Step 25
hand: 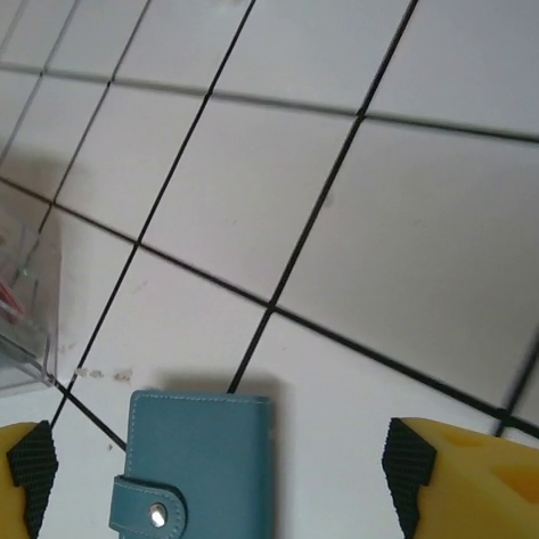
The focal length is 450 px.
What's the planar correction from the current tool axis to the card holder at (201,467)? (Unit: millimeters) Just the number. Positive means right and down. [-6, 86]
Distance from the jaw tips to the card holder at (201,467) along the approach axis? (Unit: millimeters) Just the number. 68
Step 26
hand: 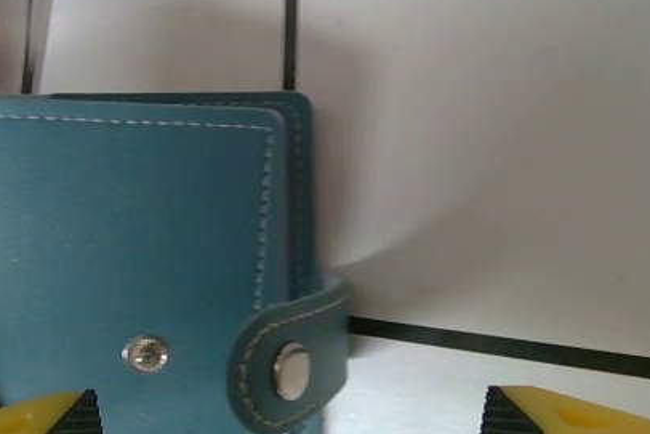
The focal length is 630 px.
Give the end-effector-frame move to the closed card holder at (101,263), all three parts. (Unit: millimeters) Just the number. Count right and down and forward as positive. [-37, -3, 38]
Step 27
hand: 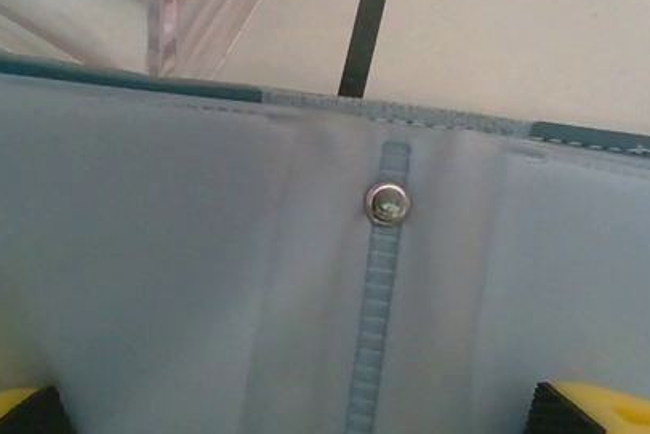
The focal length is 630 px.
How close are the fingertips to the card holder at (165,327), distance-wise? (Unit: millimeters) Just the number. 23
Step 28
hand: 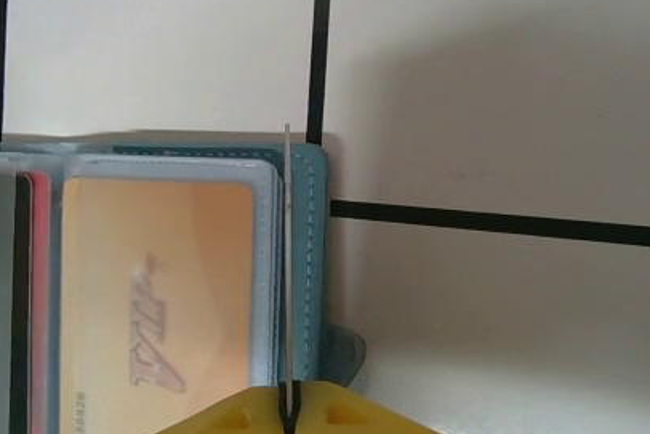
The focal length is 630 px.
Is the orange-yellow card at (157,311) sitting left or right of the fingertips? left
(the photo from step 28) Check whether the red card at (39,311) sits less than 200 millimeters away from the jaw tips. yes
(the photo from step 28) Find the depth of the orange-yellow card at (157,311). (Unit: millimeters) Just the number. 154
